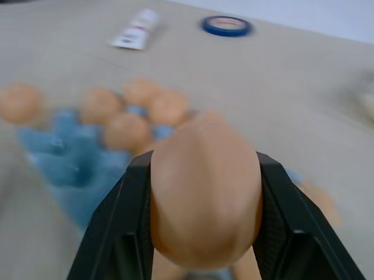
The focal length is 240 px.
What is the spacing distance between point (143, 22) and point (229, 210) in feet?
1.644

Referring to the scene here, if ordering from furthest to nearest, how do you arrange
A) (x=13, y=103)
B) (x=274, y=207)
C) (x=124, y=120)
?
(x=13, y=103) → (x=124, y=120) → (x=274, y=207)

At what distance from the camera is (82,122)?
0.768 feet

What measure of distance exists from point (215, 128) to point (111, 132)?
0.144m

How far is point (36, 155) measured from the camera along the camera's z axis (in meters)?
0.188

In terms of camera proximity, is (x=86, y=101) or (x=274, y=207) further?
(x=86, y=101)

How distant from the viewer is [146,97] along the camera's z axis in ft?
0.825

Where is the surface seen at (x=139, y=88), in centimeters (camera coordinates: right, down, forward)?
(-5.1, -5.5, 25.4)

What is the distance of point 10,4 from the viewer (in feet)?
2.007

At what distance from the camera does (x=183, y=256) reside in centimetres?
6.7

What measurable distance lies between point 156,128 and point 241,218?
6.28 inches

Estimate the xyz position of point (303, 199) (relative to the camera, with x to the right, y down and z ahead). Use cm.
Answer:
(3.1, 1.6, 6.4)

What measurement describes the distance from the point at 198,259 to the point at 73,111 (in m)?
0.217

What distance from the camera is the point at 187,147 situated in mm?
73

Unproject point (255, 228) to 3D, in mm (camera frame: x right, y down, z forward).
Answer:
(20, 26, 69)

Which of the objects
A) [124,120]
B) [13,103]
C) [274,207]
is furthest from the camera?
[13,103]

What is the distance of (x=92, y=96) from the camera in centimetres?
23.6

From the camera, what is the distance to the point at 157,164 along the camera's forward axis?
74 millimetres

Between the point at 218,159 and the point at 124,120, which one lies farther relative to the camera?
the point at 124,120

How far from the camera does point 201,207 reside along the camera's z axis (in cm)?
6.4

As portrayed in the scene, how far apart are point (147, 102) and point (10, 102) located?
14.6cm

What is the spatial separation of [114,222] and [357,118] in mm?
346

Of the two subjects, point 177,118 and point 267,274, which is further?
point 177,118
